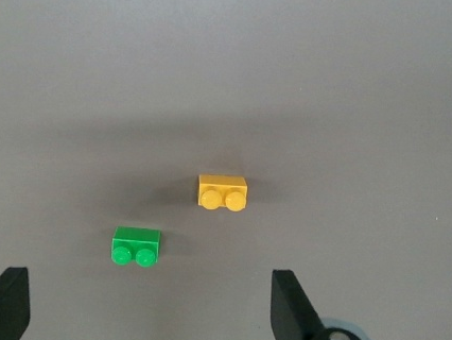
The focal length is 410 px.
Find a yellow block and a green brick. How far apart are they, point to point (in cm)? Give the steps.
Yellow block: at (219, 189), depth ~ 53.0 cm
Green brick: at (134, 244), depth ~ 55.1 cm
Difference in the image plane ~ 13.6 cm
Depth difference = 55.1 - 53.0 = 2.1 cm
Distance = sqrt(difference in the image plane**2 + depth difference**2) = sqrt(13.6**2 + 2.1**2) = 13.8 cm
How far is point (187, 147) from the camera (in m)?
0.560
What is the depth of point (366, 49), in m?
0.532
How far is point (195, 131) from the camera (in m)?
0.555
